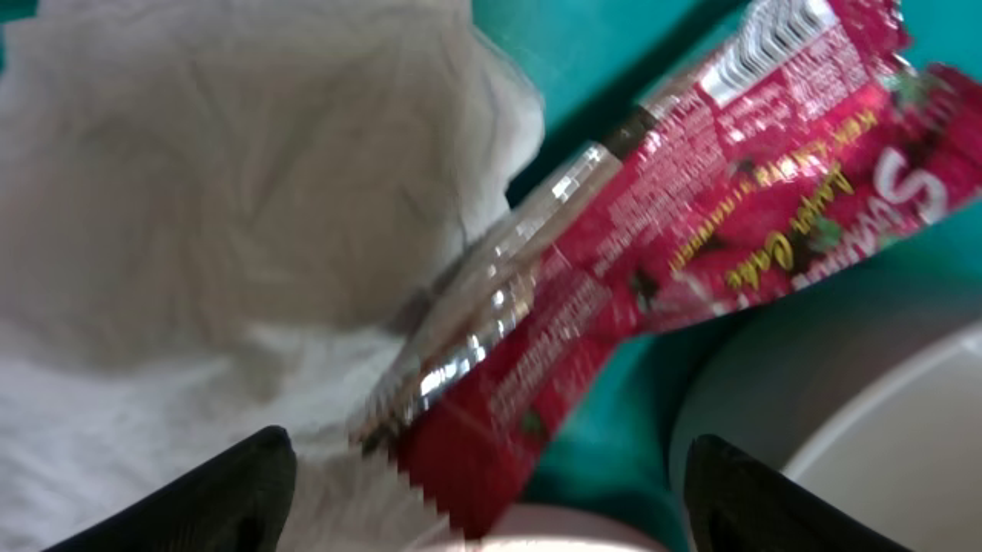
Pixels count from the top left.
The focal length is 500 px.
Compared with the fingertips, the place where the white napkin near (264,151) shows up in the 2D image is higher.
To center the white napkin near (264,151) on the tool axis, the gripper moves 4.7 centimeters left and 5.0 centimeters up.
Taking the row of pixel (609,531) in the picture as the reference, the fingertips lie above it.
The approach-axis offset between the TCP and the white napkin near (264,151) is 3.4 centimeters.
